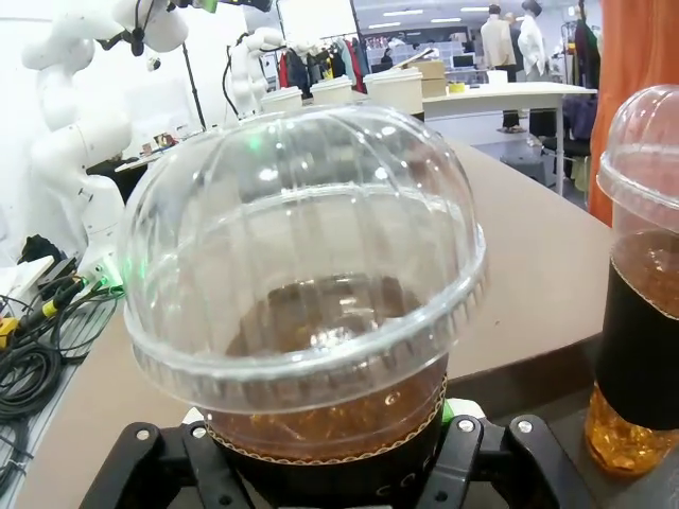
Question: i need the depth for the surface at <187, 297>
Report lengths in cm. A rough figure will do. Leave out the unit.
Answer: 8

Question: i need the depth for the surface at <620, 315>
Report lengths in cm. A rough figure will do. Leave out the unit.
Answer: 12

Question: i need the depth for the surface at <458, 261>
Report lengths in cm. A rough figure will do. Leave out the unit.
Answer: 8

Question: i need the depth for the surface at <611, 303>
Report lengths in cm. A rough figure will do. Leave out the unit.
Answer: 13

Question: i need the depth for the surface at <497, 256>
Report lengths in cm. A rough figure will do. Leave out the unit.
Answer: 36

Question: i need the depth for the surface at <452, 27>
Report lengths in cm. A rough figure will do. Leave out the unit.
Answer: 447

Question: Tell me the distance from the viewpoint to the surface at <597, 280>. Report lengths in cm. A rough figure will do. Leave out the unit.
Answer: 29

